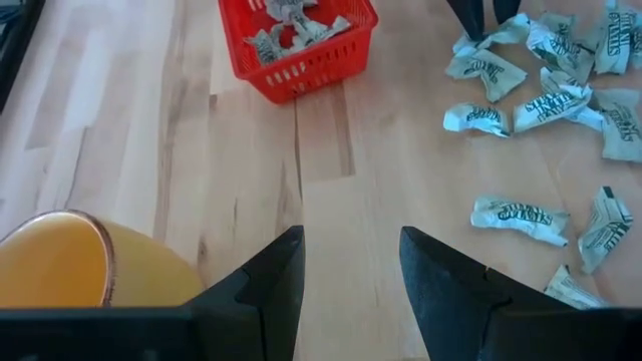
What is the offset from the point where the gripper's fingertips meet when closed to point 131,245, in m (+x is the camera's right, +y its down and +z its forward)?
(-0.113, 0.014, 0.063)

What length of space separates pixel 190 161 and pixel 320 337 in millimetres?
186

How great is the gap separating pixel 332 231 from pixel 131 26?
36.1 centimetres

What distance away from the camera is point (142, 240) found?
0.619ft

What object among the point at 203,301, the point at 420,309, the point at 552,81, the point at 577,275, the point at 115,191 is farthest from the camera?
the point at 115,191

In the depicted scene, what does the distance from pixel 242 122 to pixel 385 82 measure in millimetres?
132

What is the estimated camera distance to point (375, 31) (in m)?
0.302

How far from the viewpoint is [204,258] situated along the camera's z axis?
25.1 cm

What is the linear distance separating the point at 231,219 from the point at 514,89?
242 millimetres

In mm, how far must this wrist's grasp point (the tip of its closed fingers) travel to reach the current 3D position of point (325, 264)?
125

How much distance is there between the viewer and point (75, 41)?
15.85 inches

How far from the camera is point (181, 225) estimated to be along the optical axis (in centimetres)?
26.7

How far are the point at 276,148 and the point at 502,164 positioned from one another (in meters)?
0.174

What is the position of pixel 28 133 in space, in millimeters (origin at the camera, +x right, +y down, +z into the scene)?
(-325, -55, 354)

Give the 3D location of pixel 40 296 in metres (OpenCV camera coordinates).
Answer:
(-0.164, 0.065, 0.186)

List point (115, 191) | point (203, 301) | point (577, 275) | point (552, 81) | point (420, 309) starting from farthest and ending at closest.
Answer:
1. point (115, 191)
2. point (552, 81)
3. point (577, 275)
4. point (420, 309)
5. point (203, 301)

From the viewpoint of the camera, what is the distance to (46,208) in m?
0.306

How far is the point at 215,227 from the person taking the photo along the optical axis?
0.260 meters

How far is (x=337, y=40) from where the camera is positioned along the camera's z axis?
23.7cm

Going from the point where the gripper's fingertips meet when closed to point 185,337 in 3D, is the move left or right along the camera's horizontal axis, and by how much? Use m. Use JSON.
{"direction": "left", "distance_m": 0.025}

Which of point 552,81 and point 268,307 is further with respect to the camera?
point 552,81

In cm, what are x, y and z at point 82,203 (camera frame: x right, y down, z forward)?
(-22.4, 1.8, 29.9)

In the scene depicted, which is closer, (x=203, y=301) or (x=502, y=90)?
(x=203, y=301)

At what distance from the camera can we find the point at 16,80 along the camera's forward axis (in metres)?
0.397

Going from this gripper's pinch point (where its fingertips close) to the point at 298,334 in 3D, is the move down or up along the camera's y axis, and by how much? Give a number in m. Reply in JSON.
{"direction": "down", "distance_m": 0.081}

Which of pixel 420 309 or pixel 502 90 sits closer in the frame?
pixel 420 309

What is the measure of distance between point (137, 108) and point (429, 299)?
34.9 cm
